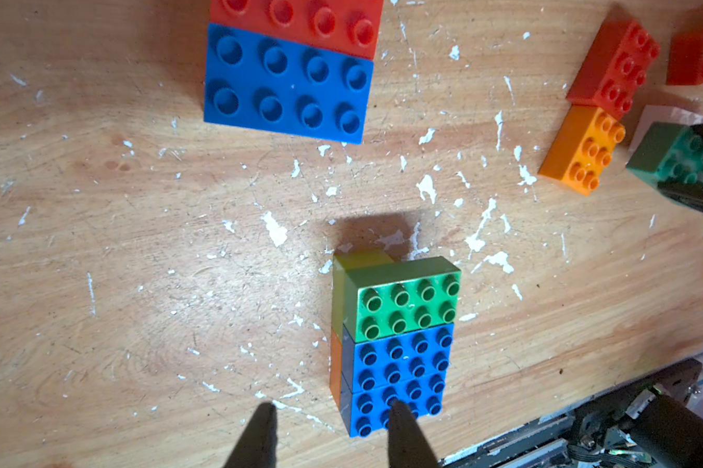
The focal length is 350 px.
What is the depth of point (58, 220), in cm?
15.7
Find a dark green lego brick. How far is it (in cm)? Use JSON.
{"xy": [401, 298], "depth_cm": 18.5}
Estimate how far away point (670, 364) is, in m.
0.410
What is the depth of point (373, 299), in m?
0.176
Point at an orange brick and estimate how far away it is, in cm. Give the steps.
Position in the image: (578, 157)
Edges: (557, 135), (610, 161)
Apparent span = sqrt((610 - 557)**2 + (161 - 135)**2) = 59 px
Actual span ~ 3.8 cm
Distance = focal length * actual span / apparent span = 350 * 3.8 / 59 = 22.5 cm
